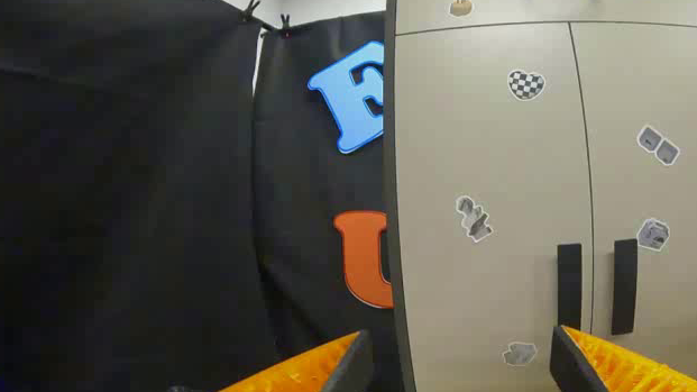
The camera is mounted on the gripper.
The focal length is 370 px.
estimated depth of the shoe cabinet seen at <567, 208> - 37.7 cm.
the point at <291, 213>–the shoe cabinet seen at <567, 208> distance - 76.7 cm.
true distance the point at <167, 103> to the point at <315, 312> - 74.2 cm.
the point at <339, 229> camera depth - 97.4 cm.
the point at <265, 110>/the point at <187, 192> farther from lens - The point at <265, 110>.
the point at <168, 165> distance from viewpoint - 80.2 cm.
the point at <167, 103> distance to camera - 79.7 cm.
